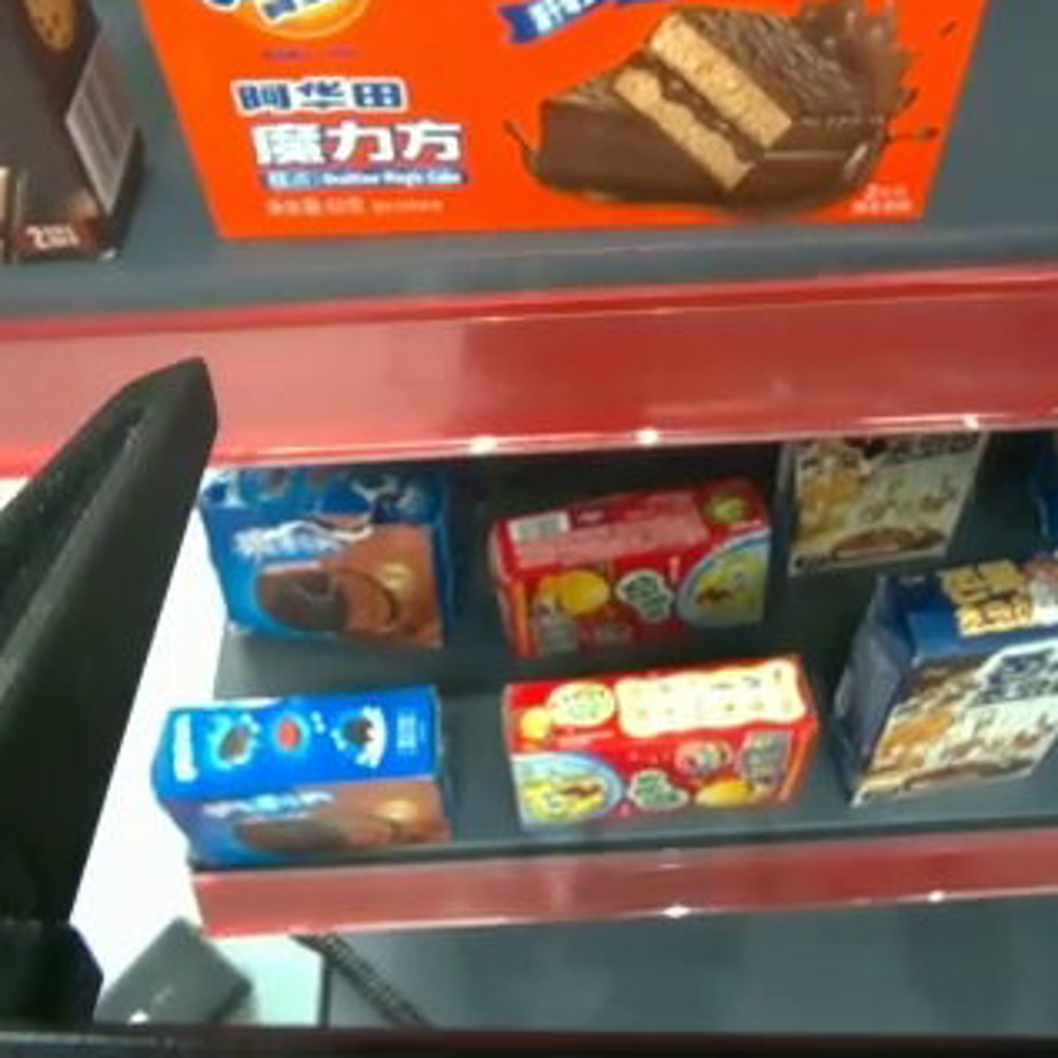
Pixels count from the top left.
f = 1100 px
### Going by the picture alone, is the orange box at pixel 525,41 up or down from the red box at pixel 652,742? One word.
up

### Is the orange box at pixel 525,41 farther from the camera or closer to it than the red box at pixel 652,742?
closer

